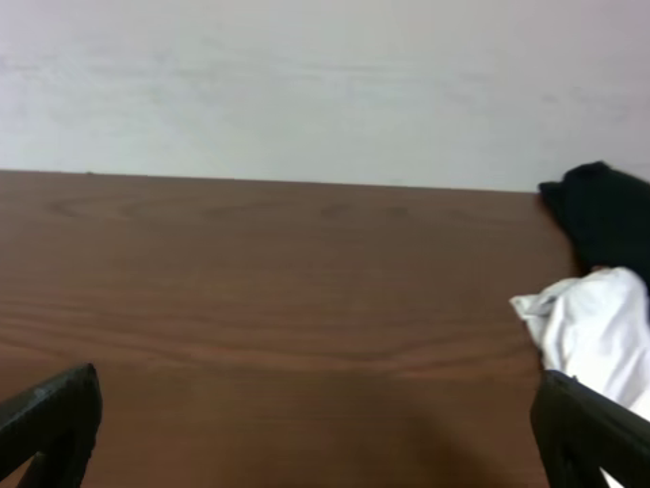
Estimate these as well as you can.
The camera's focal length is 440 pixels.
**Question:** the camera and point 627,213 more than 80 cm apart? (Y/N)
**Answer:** N

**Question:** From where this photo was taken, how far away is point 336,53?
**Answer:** 53.0 cm

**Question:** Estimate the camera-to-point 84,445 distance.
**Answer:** 8.9 cm

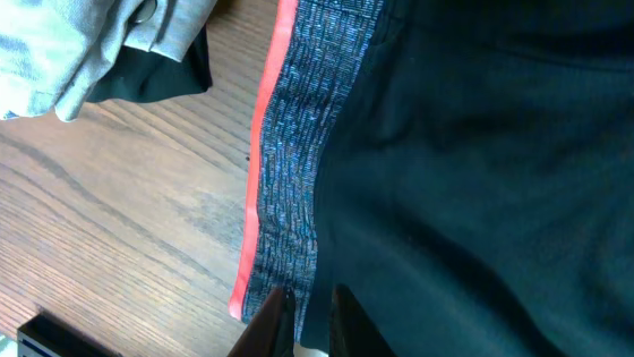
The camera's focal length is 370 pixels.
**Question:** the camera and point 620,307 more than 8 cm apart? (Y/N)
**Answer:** Y

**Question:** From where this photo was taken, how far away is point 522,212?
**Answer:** 17.1 cm

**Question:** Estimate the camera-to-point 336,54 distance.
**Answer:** 16.9 cm

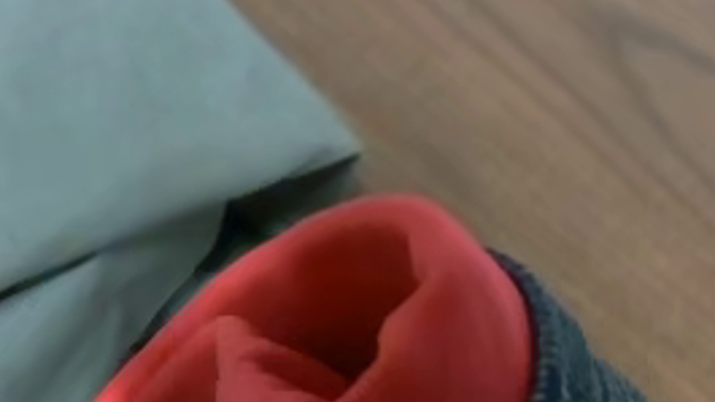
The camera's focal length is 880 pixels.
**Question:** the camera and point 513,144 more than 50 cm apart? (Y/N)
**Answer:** N

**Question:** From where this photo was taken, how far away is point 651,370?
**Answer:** 24.0 cm

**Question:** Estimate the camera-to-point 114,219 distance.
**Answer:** 13.7 cm

